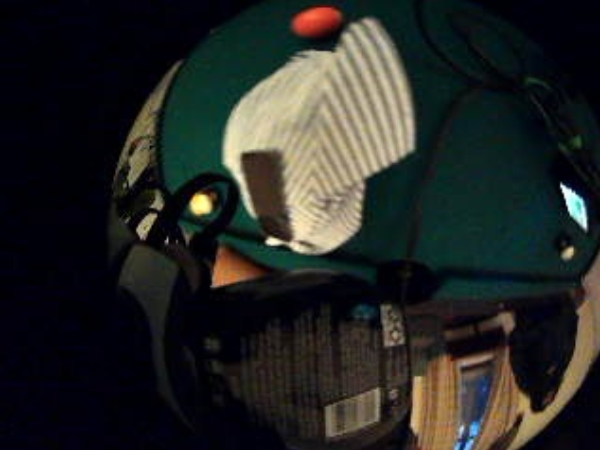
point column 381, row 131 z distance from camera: 4.3 inches
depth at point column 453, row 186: 4.5 inches
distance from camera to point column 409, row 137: 4.1 inches
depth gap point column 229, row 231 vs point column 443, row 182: 11.3 inches
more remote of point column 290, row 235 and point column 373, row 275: point column 290, row 235
